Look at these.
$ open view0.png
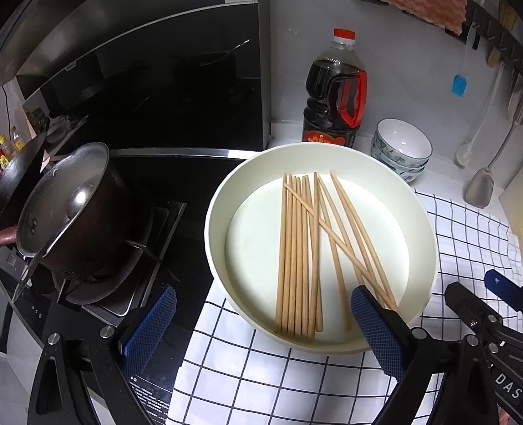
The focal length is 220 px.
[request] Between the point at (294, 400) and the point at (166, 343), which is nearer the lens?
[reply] the point at (294, 400)
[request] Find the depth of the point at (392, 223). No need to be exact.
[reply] roughly 30 centimetres
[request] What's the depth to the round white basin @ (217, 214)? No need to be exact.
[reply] roughly 27 centimetres
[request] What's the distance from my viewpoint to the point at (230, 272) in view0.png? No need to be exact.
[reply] roughly 26 centimetres
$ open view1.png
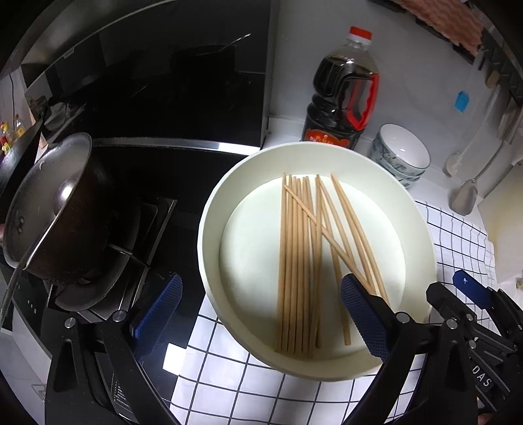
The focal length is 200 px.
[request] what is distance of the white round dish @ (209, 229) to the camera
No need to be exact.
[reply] roughly 21 centimetres
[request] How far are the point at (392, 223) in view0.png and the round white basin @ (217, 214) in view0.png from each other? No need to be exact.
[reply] roughly 26 centimetres
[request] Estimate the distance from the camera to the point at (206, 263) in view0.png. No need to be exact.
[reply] roughly 30 centimetres
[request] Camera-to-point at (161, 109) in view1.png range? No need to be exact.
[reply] roughly 31 centimetres
